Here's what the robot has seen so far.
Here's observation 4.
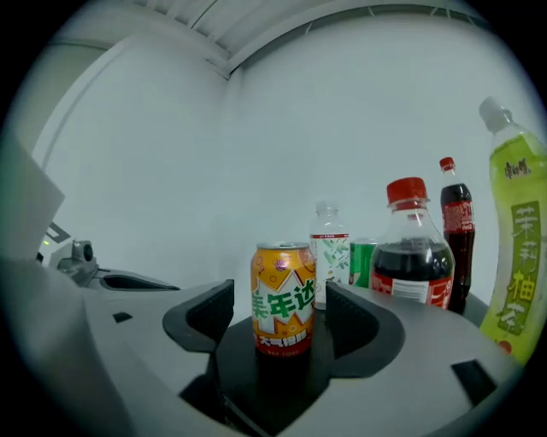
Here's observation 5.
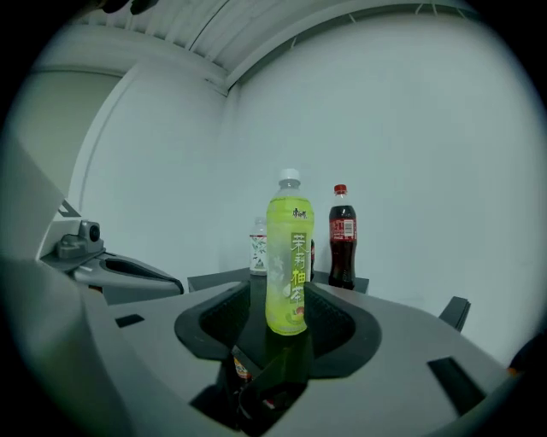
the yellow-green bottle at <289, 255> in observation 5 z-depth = 145 millimetres
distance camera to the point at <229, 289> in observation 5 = 88 millimetres
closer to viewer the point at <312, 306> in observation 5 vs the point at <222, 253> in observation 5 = The point at <312, 306> in observation 5
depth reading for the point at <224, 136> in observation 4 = 766 millimetres
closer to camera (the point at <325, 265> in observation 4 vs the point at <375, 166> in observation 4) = The point at <325, 265> in observation 4
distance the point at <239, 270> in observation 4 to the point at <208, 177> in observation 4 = 576 millimetres
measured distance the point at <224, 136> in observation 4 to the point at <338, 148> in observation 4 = 758 millimetres
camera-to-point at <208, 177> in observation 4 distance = 720 millimetres
